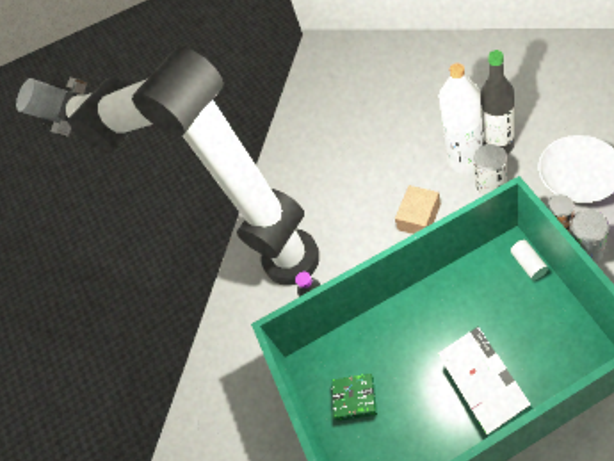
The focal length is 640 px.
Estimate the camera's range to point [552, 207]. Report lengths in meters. 1.24
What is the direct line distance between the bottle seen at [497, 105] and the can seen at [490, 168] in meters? 0.14
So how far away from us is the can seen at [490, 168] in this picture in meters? 1.35
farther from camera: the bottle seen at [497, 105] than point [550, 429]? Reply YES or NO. YES
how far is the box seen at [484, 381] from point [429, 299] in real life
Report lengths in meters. 0.23
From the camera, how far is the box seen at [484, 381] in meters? 1.17
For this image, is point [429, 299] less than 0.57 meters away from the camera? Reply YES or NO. NO
